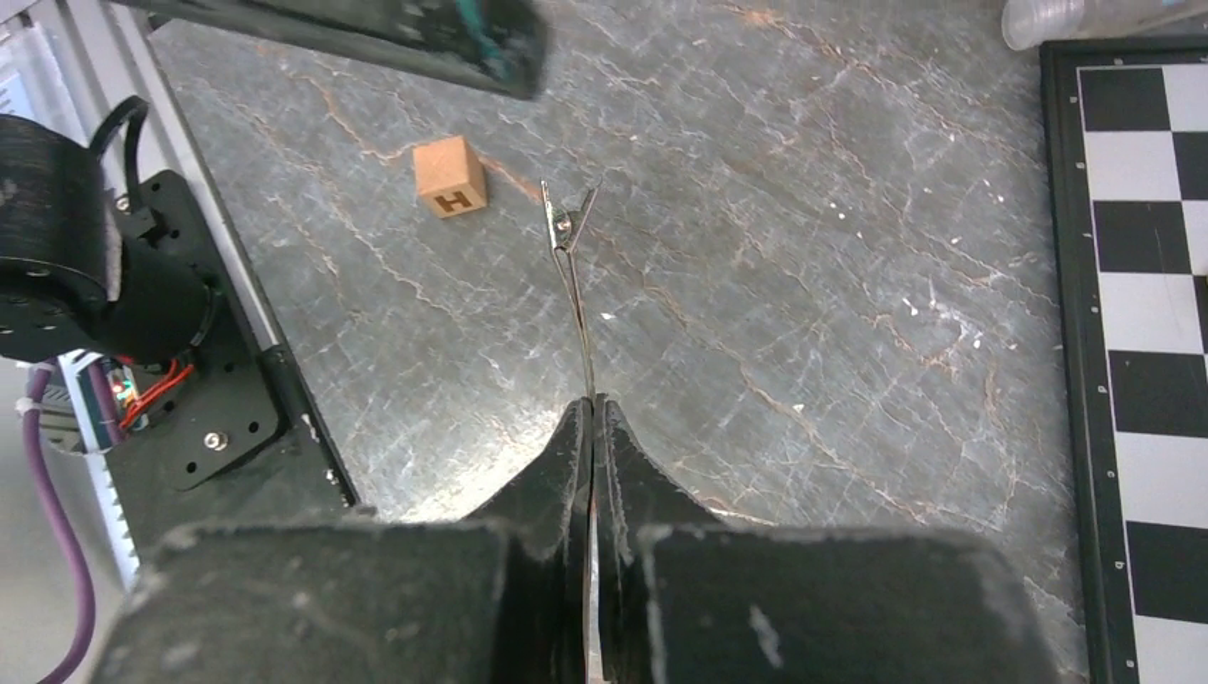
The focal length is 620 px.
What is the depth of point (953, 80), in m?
0.33
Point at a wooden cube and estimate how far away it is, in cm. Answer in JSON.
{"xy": [450, 181], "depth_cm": 32.7}
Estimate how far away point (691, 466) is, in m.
0.30
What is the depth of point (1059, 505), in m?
0.27
